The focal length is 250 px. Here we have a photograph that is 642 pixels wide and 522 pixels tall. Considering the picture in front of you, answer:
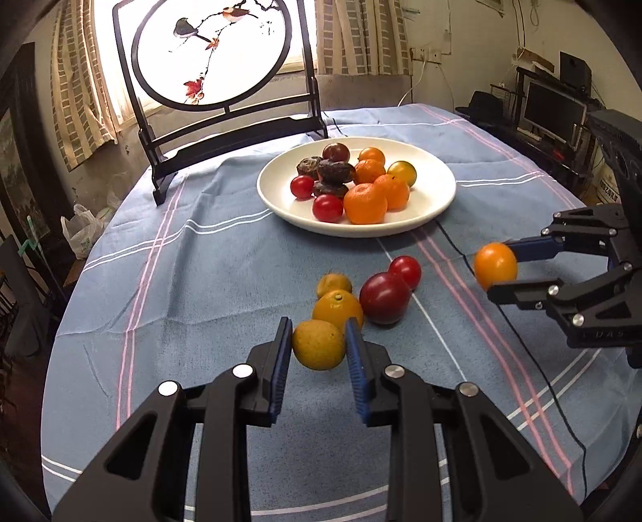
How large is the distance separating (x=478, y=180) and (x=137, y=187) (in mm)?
695

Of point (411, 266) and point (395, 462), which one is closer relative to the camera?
point (395, 462)

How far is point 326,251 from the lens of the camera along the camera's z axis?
247 mm

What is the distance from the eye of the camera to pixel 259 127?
0.425 m

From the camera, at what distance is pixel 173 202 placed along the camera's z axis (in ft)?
1.193

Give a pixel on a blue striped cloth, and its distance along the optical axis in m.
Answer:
[200, 281], 0.233 m

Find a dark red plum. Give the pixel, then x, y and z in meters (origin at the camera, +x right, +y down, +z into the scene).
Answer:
(384, 297), at (0.046, 0.023, 0.166)

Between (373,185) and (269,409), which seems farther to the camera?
(373,185)

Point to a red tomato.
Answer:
(406,271)

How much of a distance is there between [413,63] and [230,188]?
119.1 cm

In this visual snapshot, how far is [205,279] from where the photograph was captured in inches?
9.22

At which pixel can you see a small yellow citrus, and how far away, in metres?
[317,344], 0.106 metres

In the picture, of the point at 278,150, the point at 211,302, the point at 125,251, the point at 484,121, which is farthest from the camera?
the point at 484,121

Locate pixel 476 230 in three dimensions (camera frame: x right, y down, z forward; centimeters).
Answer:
(17.6, -3.8, 23.2)

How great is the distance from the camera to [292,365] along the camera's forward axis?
0.169 meters

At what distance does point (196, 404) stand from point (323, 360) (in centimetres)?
5.9

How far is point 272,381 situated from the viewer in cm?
7.2

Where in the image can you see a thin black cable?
(521, 345)

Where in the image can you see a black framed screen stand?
[208,60]

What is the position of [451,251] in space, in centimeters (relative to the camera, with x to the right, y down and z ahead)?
(13.7, -1.3, 22.6)

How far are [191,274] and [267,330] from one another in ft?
0.372

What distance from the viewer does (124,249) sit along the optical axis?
28.8 cm

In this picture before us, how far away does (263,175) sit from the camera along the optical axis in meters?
0.310
